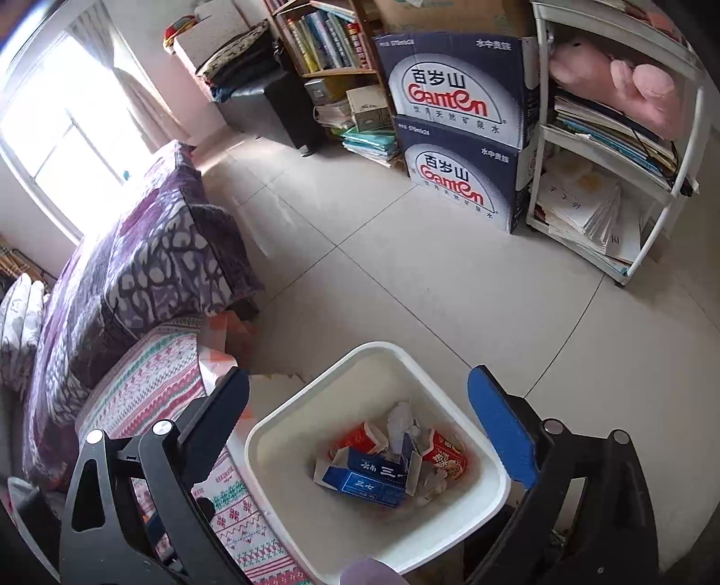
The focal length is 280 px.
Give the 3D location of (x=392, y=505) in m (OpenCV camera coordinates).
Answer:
(0.050, 0.332, 0.341)

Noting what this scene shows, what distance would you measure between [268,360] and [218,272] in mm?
244

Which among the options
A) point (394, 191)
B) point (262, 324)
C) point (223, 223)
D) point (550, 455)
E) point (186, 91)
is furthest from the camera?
point (186, 91)

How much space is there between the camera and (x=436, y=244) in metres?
0.656

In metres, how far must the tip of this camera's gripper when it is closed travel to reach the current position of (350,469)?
0.309

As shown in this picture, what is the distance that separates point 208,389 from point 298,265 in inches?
19.28

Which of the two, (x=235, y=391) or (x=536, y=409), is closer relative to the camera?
(x=235, y=391)

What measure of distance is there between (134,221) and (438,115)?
0.815 m

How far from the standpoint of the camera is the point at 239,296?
0.550 m

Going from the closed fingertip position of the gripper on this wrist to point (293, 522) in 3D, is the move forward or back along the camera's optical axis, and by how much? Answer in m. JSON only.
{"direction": "forward", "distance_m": 0.088}

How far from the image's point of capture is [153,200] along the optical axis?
566mm

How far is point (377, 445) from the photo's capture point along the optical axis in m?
0.402

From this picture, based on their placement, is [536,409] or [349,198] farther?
[349,198]

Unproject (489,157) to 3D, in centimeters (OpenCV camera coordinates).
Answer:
(27.0, -28.4, 48.3)

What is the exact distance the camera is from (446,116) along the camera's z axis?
0.503 m

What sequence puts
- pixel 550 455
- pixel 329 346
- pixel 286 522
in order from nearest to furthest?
1. pixel 550 455
2. pixel 286 522
3. pixel 329 346

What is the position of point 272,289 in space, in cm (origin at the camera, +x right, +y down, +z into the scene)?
(-24.6, -1.4, 74.7)

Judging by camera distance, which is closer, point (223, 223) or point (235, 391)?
point (235, 391)

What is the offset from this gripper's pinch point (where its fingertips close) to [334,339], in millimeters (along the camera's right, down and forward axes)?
(-59, 63, 479)

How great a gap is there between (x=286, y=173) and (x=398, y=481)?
1150mm

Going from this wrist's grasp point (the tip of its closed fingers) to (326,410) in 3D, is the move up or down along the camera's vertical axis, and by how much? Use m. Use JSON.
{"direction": "down", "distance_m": 0.105}

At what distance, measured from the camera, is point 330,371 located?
0.285 m

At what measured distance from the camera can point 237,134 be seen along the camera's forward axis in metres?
1.770

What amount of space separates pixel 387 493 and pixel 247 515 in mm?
221

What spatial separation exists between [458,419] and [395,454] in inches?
9.34

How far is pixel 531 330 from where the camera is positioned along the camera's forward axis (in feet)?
1.576

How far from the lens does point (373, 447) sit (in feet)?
1.316
